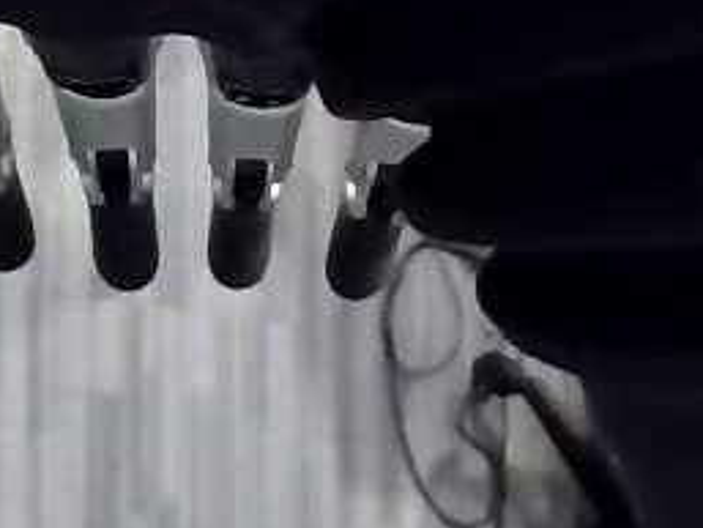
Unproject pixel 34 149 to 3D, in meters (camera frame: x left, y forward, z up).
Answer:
(0.276, 0.713, 0.101)

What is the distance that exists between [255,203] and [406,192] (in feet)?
0.293

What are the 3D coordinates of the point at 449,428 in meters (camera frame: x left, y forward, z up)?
(-0.127, 1.087, -0.214)

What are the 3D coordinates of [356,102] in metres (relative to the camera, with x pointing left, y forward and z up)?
(0.000, 0.077, 0.014)

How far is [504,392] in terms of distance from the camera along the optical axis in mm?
1149

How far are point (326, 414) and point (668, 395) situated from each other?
871 mm

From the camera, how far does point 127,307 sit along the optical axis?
76.1cm

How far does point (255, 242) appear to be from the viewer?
0.186 m

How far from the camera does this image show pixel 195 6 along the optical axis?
80 mm

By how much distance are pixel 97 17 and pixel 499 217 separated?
1.73 inches

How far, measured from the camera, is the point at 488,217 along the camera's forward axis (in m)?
0.077

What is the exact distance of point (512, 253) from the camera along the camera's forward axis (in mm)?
84

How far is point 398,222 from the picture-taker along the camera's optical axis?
18.1 centimetres

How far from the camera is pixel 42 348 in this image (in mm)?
688

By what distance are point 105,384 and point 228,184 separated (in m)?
0.613

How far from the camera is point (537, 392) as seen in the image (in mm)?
1121

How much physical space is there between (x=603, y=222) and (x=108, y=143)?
0.107m
